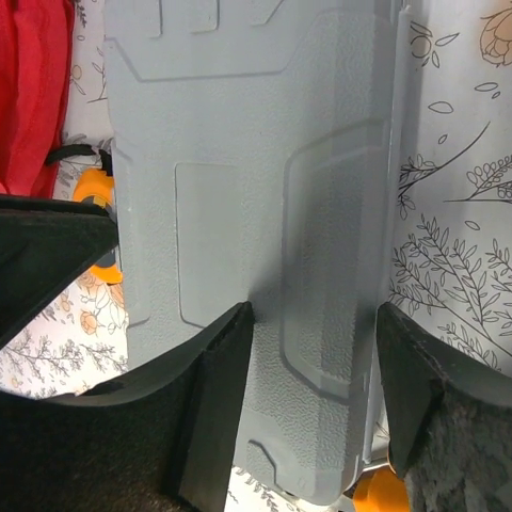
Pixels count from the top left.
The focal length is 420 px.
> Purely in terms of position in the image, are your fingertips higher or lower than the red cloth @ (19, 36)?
lower
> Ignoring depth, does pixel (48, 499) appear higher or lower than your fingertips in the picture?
lower
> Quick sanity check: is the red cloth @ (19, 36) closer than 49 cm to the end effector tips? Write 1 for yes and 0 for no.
1
